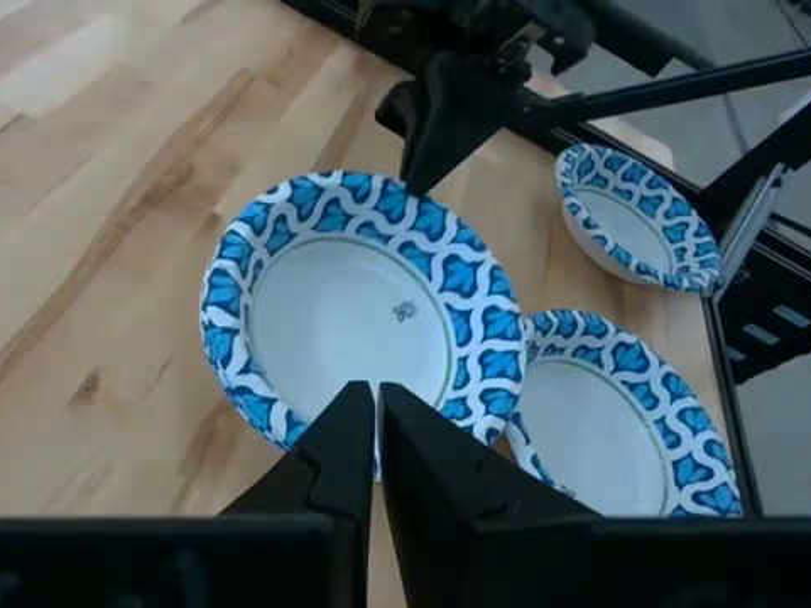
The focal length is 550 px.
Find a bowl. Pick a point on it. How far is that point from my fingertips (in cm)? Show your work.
Where the fingertips would meet: pixel (376, 405), depth ≈ 11.0 cm
Bowl: pixel (637, 228), depth ≈ 57.1 cm
Forward = object depth − fingertip depth = 57.1 − 11.0 = 46.1 cm
Right of the fingertips ≈ 31.8 cm
Down from the fingertips ≈ -10.4 cm
Straight-line distance = √(forward² + right² + down²) = √(46.1² + 31.8² + (-10.4)²) = 57.0 cm
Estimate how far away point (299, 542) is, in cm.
3.4
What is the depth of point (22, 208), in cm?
32.8
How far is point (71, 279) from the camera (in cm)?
31.5
